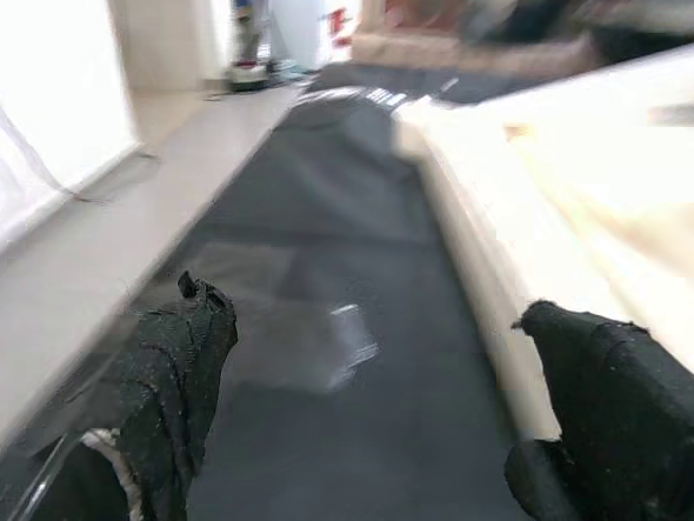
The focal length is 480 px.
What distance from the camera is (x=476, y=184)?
0.986 ft

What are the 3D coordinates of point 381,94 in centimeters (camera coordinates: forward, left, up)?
(59.8, -4.4, 20.8)

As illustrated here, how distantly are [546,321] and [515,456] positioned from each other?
1.08 inches

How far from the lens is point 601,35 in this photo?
848mm

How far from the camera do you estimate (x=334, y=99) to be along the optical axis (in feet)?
1.862

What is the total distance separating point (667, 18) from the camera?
77.5cm

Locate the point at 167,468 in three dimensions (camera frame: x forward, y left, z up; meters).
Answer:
(0.069, 0.026, -0.030)

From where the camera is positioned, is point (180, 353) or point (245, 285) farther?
point (245, 285)

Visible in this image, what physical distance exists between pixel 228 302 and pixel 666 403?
8.0 centimetres

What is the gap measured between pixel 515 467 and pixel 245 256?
22.4cm

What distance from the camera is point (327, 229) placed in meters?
0.319

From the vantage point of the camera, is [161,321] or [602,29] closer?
[161,321]

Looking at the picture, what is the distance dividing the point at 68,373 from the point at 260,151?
274mm

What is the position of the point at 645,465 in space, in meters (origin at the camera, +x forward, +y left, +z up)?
(0.067, -0.042, -0.029)

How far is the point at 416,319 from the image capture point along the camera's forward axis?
0.803 ft

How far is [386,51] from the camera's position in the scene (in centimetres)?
108.6

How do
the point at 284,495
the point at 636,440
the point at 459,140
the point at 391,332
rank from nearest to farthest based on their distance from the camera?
the point at 636,440
the point at 284,495
the point at 391,332
the point at 459,140

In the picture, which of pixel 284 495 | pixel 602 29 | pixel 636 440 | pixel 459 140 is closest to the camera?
pixel 636 440

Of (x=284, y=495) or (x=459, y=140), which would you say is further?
(x=459, y=140)

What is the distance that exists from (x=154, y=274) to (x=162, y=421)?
22.4cm

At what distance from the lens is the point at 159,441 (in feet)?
0.220

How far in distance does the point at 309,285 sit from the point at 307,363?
60 mm

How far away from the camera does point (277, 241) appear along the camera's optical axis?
0.306 m
